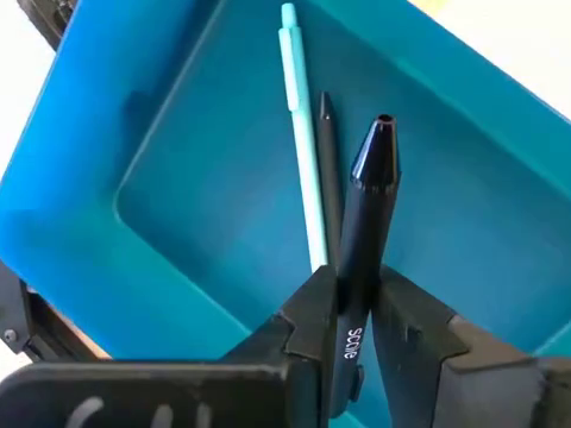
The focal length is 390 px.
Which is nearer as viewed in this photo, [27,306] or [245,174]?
[245,174]

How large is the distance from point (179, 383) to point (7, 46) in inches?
11.66

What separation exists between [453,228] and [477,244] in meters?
0.014

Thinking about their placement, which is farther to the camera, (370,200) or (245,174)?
(245,174)

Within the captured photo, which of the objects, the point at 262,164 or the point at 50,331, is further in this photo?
the point at 50,331

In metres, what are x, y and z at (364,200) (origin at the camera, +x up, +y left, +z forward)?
(0.003, -0.017, 0.080)

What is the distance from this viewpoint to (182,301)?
228 mm

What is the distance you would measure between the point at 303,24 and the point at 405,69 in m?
0.055

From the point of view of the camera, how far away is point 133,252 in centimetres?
23.9

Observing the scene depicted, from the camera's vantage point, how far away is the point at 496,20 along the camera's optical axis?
161 millimetres

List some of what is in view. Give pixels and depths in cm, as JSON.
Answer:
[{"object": "thin dark pencil", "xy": [327, 155], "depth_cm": 19.4}, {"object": "dark teal-blue translucent plastic bin", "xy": [512, 178], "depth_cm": 16.9}, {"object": "black pen", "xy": [365, 203], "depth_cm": 8.0}, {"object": "pale turquoise pen", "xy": [301, 142], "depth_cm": 19.6}]

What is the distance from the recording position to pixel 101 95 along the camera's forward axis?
190 millimetres

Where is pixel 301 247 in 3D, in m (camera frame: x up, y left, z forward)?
(-0.018, -0.009, 0.210)

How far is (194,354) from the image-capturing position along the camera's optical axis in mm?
206

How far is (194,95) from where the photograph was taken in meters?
0.217

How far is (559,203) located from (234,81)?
171mm

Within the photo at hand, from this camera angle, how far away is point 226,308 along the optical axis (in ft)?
0.763

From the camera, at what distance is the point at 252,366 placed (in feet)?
0.116
